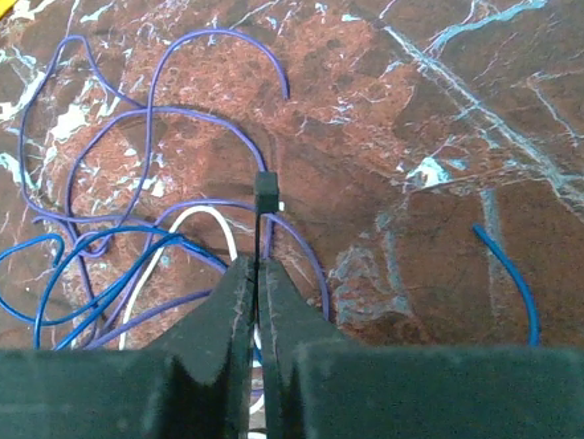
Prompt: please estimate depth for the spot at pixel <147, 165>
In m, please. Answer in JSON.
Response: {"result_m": 0.214}

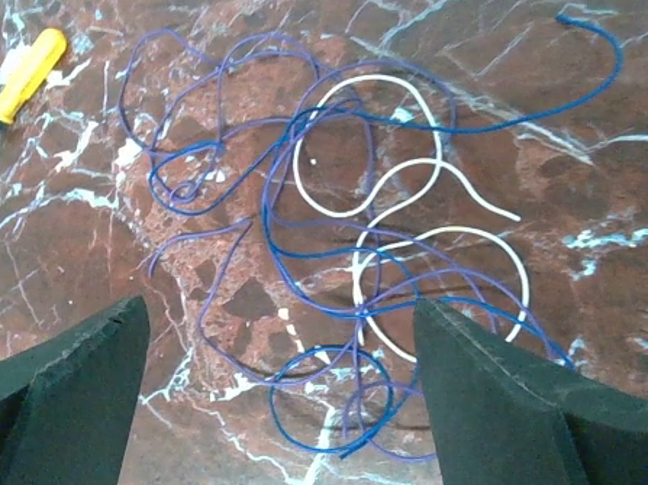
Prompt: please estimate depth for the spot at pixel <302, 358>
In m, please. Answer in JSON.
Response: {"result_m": 0.292}

